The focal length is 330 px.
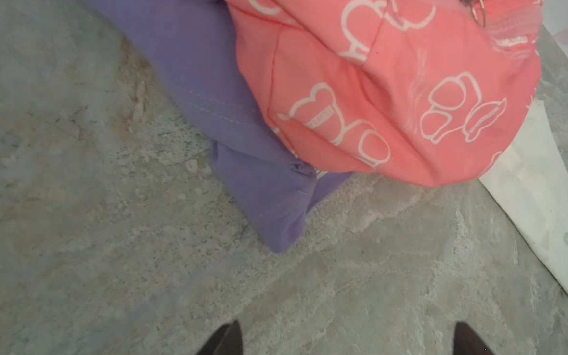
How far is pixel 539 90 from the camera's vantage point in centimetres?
34.6

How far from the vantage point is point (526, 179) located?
0.280 meters

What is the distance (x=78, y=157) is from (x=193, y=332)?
8.8 cm

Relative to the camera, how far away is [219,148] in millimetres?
173

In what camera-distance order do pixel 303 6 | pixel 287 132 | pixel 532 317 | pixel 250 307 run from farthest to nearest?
pixel 532 317 > pixel 250 307 > pixel 287 132 > pixel 303 6

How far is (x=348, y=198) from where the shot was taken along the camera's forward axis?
0.696ft

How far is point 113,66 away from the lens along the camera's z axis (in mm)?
173

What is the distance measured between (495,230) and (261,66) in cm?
25.0

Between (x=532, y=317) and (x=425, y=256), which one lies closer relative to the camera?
(x=425, y=256)

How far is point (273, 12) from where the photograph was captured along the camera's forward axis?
0.416 ft

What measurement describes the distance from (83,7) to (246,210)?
11.9 cm

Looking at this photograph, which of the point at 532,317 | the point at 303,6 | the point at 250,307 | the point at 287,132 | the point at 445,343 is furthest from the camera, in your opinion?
the point at 532,317

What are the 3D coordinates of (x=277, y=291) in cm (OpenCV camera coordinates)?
(-0.1, 5.7, 18.5)

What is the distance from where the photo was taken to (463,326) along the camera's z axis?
8.8cm

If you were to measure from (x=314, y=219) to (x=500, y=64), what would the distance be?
13.0 cm

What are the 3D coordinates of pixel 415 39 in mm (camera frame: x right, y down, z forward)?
(56, -55, 129)

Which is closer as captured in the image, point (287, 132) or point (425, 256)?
point (287, 132)

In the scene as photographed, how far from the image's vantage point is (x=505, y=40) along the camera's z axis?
0.521 ft

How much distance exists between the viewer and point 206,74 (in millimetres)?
157

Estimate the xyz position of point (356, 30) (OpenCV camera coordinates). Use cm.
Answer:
(2.8, -5.2, 11.8)

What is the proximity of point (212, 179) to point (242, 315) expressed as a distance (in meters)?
0.066

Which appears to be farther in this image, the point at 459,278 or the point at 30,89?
the point at 459,278

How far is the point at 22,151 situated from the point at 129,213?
0.045 m
